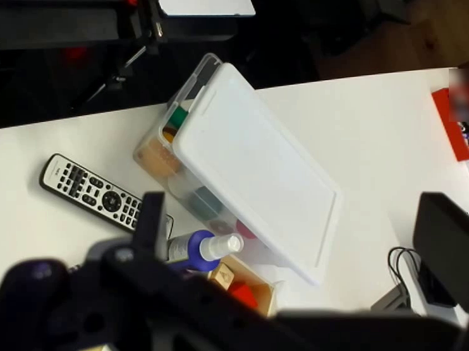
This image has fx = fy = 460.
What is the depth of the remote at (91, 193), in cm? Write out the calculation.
True span ≈ 5.0 cm
Edge pixels: (84, 208), (100, 176)
Span in pixels = sqrt((100 - 84)^2 + (208 - 176)^2) = 36 px
Distance from the camera = focal length * true span / span in pixels = 460 * 5.0 / 36 = 63.9 cm
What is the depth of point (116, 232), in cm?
66.3
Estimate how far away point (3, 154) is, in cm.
59.3
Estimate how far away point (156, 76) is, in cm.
191.5
